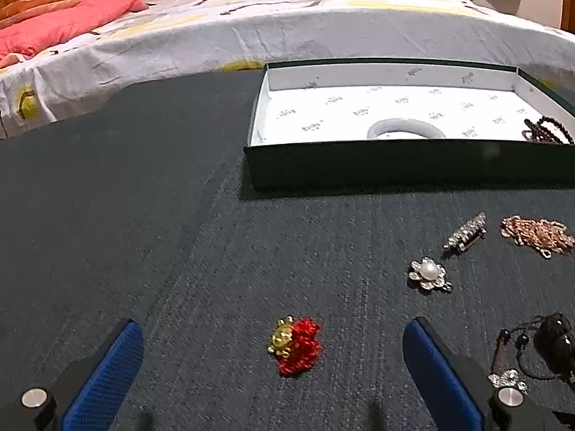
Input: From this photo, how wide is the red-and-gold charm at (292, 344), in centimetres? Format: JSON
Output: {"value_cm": 2.3}
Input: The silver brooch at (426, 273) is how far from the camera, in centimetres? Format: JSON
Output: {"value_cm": 17.2}
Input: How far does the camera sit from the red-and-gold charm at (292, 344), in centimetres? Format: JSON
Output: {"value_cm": 14.4}
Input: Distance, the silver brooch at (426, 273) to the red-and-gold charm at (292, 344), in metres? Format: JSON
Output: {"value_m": 0.079}
